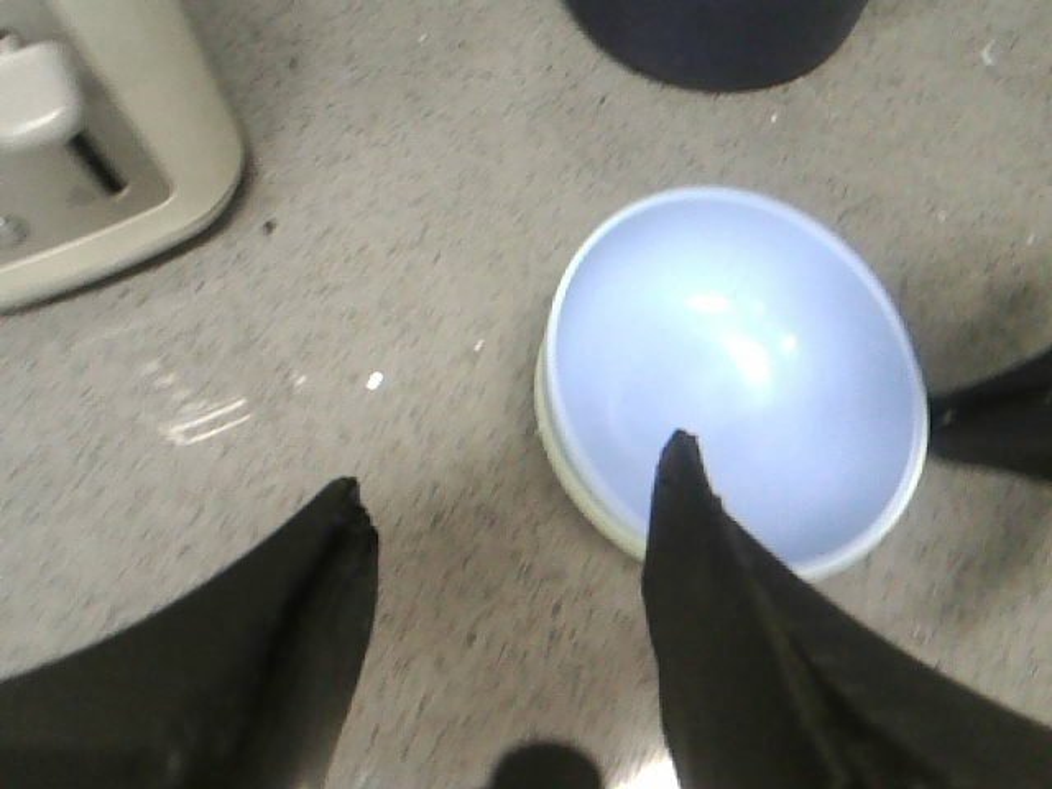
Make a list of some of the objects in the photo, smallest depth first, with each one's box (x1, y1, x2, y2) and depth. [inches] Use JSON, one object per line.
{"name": "light blue bowl", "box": [536, 187, 929, 579], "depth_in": 13.0}
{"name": "black round container", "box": [565, 0, 866, 90], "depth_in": 14.6}

